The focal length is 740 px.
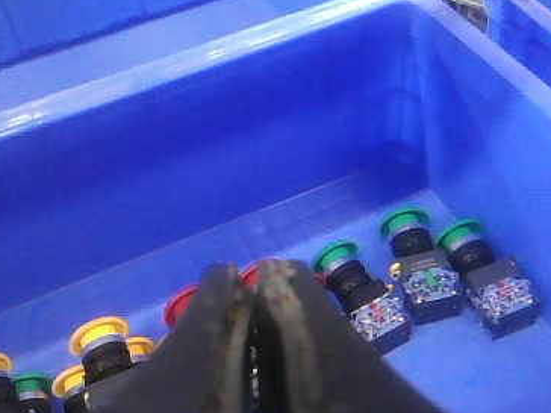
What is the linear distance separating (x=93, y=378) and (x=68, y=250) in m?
0.118

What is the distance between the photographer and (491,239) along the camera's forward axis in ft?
1.764

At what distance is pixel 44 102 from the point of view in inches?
18.55

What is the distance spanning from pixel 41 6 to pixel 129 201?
32.1 cm

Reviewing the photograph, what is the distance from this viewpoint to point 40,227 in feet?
1.693

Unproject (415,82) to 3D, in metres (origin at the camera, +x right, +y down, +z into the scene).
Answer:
(0.104, -0.092, 0.549)

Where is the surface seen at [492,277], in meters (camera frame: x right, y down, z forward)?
(0.144, 0.046, 0.505)

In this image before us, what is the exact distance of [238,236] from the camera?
585mm

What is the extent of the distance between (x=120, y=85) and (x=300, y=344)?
1.333 feet

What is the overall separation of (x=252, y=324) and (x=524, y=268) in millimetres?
429

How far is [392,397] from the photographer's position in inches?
3.17

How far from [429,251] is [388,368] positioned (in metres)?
0.451

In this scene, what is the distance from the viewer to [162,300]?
1.817 ft

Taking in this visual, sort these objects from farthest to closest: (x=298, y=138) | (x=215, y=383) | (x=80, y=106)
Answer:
(x=298, y=138) > (x=80, y=106) > (x=215, y=383)

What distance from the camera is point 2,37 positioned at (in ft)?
2.468

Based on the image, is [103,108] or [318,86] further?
[318,86]

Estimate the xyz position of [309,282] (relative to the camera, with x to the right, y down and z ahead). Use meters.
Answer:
(0.005, 0.011, 0.114)

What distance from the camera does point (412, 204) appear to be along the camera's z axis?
590mm

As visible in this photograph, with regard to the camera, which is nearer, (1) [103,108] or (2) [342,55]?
(1) [103,108]

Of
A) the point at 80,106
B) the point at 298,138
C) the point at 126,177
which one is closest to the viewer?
the point at 80,106

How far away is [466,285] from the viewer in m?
0.511

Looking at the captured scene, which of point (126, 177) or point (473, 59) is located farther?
point (126, 177)

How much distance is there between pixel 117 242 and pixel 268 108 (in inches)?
6.02
